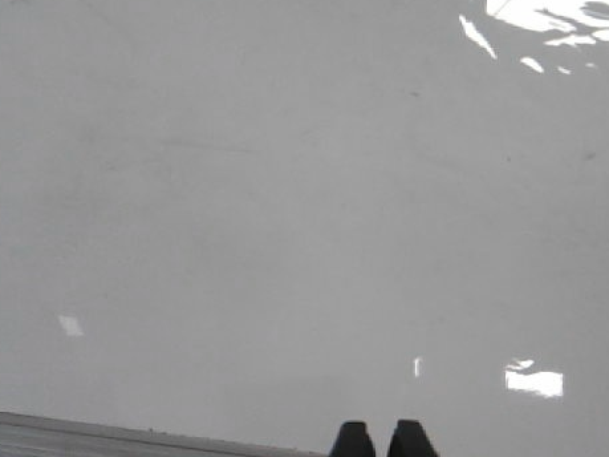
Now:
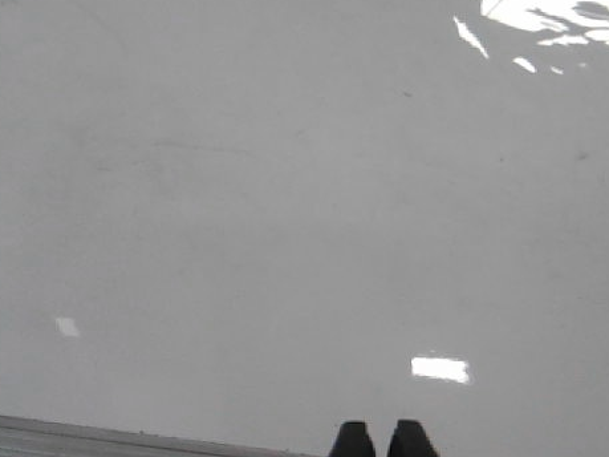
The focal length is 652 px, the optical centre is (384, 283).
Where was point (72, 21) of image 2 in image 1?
[81, 21]
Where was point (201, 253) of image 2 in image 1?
[209, 252]
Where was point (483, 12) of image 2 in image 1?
[490, 12]
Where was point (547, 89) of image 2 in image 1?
[554, 89]
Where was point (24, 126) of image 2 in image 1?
[33, 126]
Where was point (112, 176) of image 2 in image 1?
[120, 175]
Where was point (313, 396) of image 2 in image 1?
[321, 395]
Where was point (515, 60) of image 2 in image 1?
[523, 60]
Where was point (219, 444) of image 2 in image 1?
[227, 442]
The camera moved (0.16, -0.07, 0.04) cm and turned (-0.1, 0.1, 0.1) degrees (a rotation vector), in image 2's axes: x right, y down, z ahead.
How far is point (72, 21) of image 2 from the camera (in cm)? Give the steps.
Same point in image 1: (81, 21)
Lens distortion: small
Corrected for the turn = (81, 21) rotated by (0.1, -0.1, -0.1) degrees = (79, 20)
Parallax in x = 79 - 72 = 7 px, too small to triangulate
Depth by eye ≈ 17.1 cm
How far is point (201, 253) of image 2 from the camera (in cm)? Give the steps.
Same point in image 1: (209, 252)
Lens distortion: small
Corrected for the turn = (209, 252) rotated by (0.1, -0.1, -0.1) degrees = (208, 251)
Parallax in x = 208 - 201 = 7 px, too small to triangulate
Depth by eye ≈ 17.0 cm
